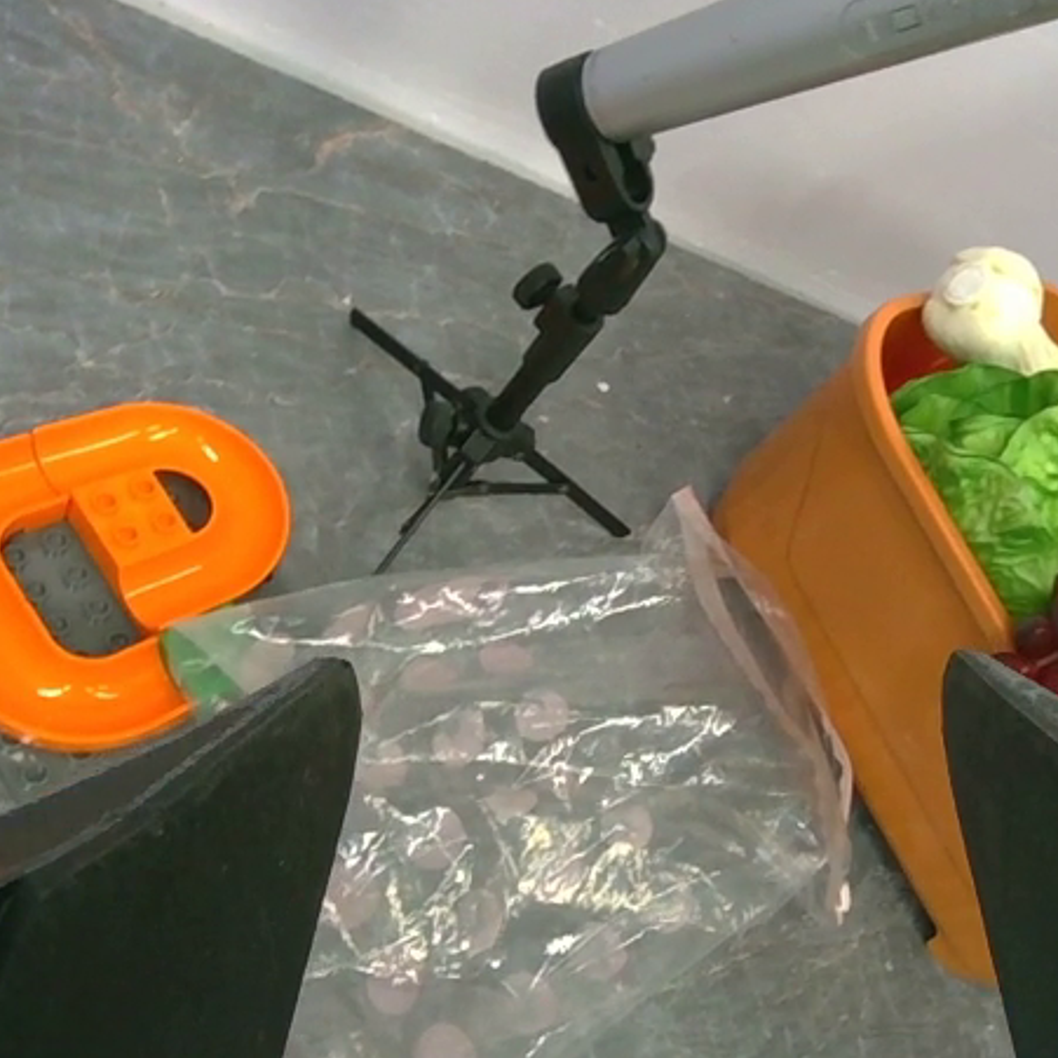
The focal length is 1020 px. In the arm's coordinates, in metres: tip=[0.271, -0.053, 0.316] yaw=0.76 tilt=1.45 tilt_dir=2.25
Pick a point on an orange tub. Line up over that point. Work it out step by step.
Orange tub: pixel (831, 512)
Going straight down, the gripper lands at: (212, 969)
Offset right in the image ≈ 0.236 m
Offset up in the image ≈ 0.222 m
Image right, in the arm's axes = (cos(yaw), sin(yaw)) = (cos(0.76), sin(0.76)) = (0.725, 0.689)
Image up, in the arm's axes = (-sin(yaw), cos(yaw)) = (-0.689, 0.725)
Move = offset right × image right + offset up × image up = 0.236 × (0.725, 0.689) + 0.222 × (-0.689, 0.725) = (0.018, 0.324) m
New position = tip + move = (0.271, -0.053) + (0.018, 0.324) = (0.289, 0.271) m
Distance to move = √(0.018² + 0.324²) = 0.324 m
Lined up to begin with (within 0.02 m)? 0.324 ≥ 0.02, so no
